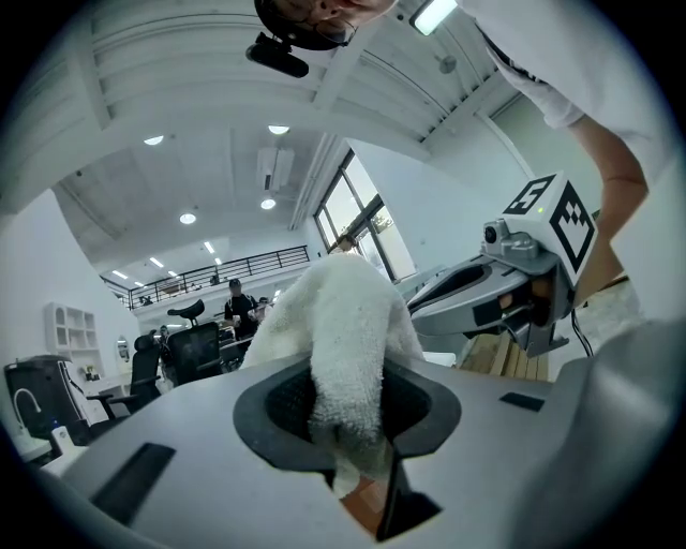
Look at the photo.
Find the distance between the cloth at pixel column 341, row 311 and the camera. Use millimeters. 95
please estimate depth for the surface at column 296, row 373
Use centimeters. 7.4
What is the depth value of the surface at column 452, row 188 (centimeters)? 223.1
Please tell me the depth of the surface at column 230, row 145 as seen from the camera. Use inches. 121.5
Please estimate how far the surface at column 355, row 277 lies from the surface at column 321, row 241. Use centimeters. 733.3
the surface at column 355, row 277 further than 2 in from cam Yes.
